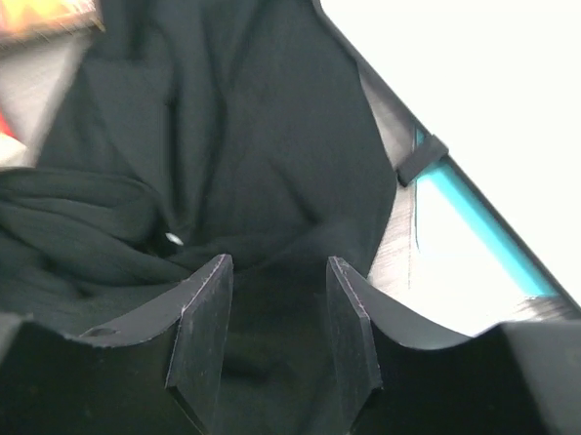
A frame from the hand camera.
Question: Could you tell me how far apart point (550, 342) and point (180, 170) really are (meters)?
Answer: 0.209 m

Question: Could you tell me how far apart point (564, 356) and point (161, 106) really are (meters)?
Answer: 0.232 m

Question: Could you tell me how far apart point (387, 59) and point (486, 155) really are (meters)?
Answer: 0.079 m

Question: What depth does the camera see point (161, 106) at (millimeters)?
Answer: 227 mm

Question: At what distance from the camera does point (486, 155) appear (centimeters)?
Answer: 20.0 cm

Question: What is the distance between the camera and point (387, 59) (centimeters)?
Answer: 22.3 cm

